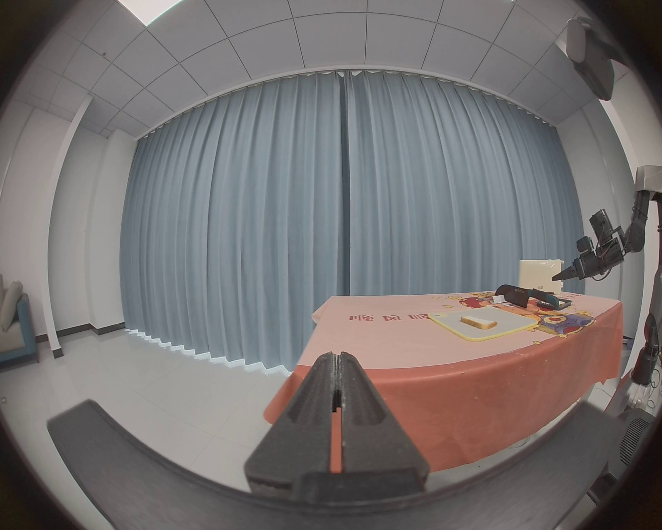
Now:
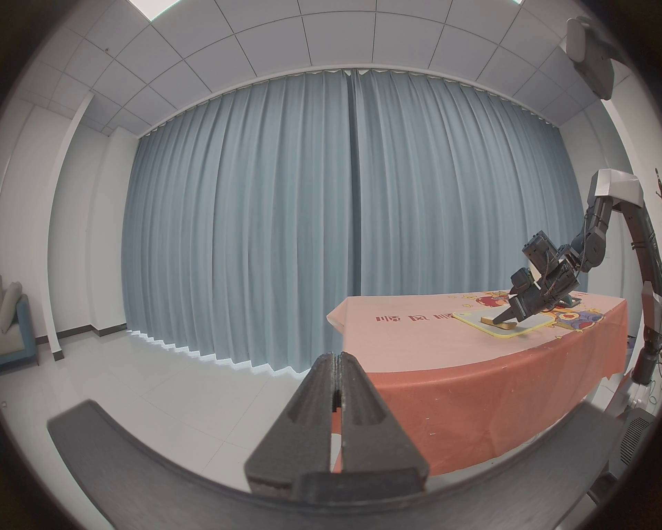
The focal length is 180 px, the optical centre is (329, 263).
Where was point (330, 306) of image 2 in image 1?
[317, 305]
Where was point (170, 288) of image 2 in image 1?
[167, 287]
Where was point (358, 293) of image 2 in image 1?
[347, 293]
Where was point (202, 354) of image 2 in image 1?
[197, 352]
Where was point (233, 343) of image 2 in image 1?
[227, 342]
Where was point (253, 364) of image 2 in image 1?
[247, 362]
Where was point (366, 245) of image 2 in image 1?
[356, 245]
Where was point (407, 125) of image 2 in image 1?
[398, 125]
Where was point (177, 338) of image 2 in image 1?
[173, 337]
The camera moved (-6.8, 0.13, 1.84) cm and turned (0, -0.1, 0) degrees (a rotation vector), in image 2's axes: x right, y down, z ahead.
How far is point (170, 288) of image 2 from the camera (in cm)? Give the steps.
Match in image 1: (167, 287)
Lens distortion: too large to triangulate
Depth: about 138.1 cm
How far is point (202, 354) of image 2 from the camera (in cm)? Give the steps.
Match in image 1: (197, 352)
Lens distortion: too large to triangulate
Depth: about 134.5 cm
